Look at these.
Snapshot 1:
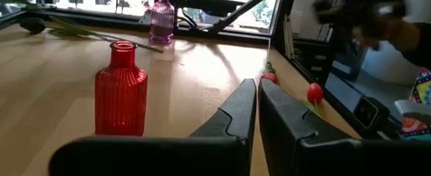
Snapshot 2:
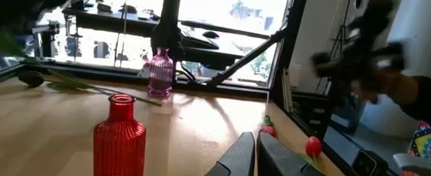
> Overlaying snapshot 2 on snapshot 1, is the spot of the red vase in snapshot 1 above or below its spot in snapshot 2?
Above
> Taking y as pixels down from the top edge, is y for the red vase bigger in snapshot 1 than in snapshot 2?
No
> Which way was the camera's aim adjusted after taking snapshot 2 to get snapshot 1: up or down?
Down
